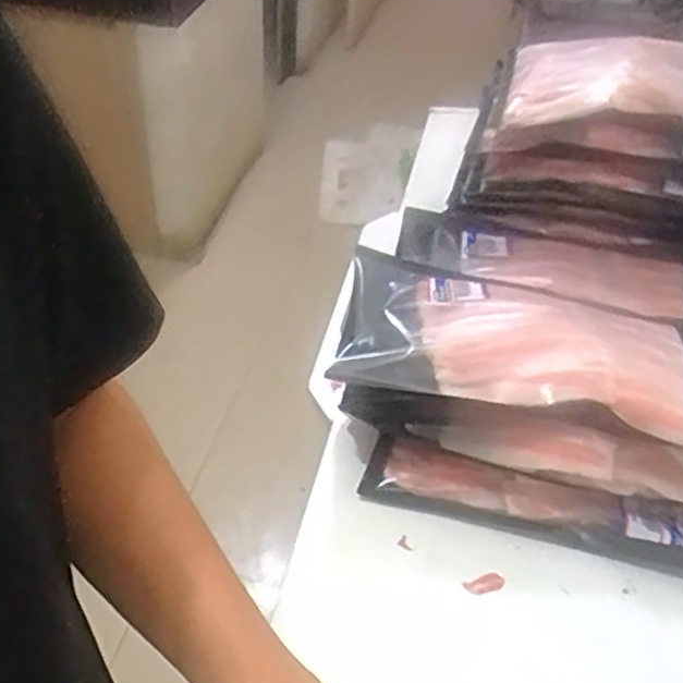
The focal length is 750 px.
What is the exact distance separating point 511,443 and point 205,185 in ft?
6.866

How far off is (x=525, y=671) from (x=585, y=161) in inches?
18.49

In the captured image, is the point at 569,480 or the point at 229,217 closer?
the point at 569,480

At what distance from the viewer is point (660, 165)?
0.725 m

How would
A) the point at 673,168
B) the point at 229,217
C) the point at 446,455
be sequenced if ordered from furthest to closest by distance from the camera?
the point at 229,217 > the point at 673,168 > the point at 446,455

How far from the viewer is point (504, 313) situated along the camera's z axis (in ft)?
2.014

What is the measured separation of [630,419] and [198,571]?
0.318 m

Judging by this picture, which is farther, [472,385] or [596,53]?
[596,53]

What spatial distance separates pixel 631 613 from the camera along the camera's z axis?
1.701 ft

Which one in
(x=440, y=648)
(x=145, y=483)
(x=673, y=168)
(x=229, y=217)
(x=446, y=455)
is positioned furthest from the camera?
(x=229, y=217)

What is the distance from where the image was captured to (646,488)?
547mm

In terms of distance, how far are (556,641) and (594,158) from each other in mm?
447

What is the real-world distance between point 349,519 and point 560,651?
0.564ft

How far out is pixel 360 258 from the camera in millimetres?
662

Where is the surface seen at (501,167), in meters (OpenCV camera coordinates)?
(0.162, -0.176, 0.779)

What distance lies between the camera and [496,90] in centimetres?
80.7

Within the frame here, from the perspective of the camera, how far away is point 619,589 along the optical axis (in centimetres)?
52.6

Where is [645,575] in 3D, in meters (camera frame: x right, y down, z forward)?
(0.213, 0.165, 0.531)

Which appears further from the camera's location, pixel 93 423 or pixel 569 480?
pixel 569 480

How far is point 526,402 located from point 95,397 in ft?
0.995

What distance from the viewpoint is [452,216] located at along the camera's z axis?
803 mm

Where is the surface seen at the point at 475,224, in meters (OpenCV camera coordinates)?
(0.140, -0.121, 0.800)

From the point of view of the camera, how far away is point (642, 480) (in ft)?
1.794
